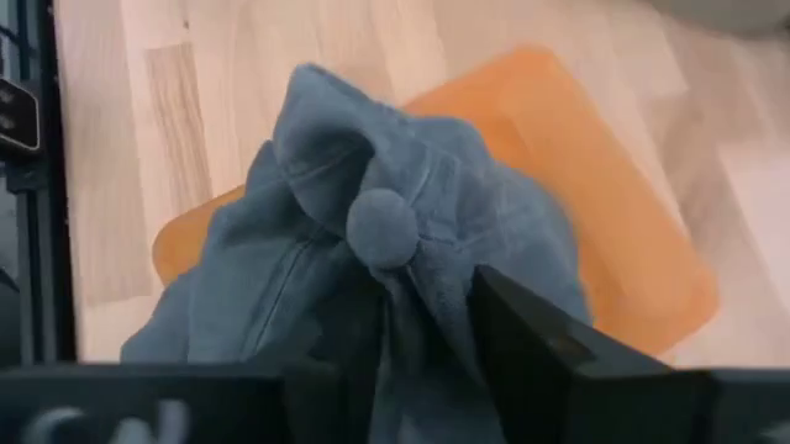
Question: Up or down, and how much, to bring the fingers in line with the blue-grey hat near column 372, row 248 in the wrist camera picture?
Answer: 19 mm up

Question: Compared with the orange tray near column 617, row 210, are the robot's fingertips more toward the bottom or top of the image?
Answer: bottom

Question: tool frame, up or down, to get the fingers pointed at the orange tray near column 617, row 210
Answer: down

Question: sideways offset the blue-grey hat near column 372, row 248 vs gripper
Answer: 15 mm to the left

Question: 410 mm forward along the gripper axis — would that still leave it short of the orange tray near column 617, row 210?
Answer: no

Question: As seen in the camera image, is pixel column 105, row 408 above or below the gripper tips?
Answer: below

